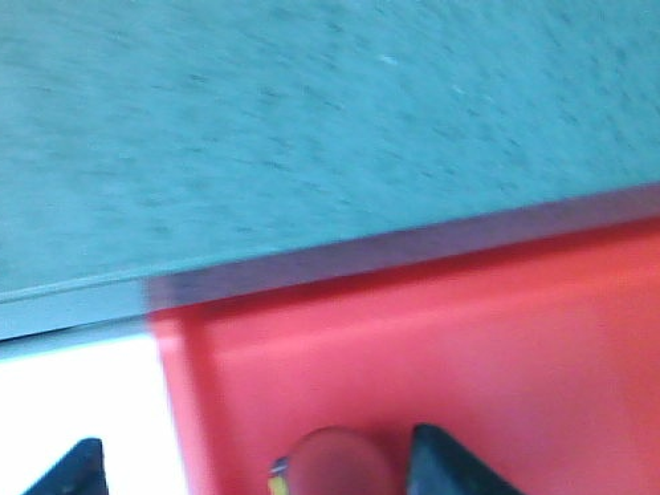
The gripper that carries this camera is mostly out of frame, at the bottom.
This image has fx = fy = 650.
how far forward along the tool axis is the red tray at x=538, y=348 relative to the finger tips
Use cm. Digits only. 18.0
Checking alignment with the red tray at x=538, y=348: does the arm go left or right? right
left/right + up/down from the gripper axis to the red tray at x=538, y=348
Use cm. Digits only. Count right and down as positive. 13.3, 5.6
